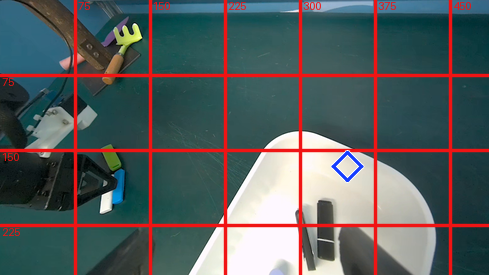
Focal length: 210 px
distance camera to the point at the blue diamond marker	9.4 inches
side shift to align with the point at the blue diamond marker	right: 4.7 inches
